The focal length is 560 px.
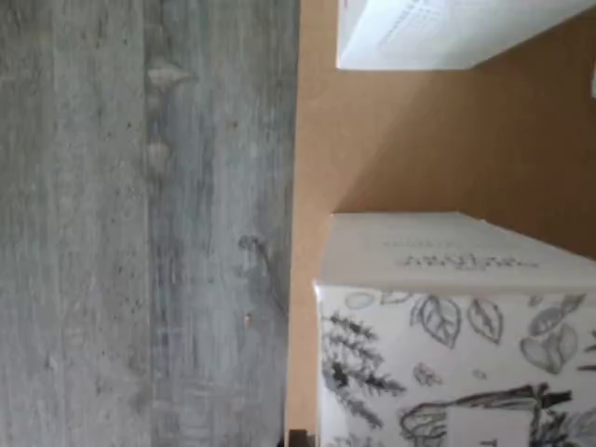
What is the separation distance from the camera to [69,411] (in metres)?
0.373

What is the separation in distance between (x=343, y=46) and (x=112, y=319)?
0.231 meters

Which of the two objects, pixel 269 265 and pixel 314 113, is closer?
pixel 314 113

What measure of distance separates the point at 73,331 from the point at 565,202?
0.303 m

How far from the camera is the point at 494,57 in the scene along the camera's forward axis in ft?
0.908

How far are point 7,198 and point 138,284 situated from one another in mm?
95

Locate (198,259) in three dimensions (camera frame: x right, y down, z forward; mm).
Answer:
(-69, 16, 362)

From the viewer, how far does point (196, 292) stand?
36.5cm

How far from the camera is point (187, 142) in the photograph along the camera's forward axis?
0.351 meters

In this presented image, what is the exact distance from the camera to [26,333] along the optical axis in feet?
1.193

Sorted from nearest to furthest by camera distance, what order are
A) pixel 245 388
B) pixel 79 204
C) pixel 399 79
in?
1. pixel 399 79
2. pixel 79 204
3. pixel 245 388

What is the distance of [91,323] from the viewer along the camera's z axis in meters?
0.365

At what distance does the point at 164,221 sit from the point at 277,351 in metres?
0.113

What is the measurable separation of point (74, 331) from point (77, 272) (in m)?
0.039

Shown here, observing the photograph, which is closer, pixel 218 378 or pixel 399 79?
pixel 399 79

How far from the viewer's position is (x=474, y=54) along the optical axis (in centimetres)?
23.1

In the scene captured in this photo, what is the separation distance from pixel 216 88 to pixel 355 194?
4.80 inches

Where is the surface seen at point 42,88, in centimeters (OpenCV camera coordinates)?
(-16.0, -8.8, 34.3)

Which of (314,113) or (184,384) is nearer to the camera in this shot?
(314,113)

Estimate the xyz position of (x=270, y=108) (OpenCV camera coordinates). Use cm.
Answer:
(-2.2, -7.8, 35.1)

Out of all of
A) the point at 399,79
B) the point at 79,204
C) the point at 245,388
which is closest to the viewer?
the point at 399,79

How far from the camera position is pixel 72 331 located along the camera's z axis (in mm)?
365

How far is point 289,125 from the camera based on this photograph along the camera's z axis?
353 millimetres
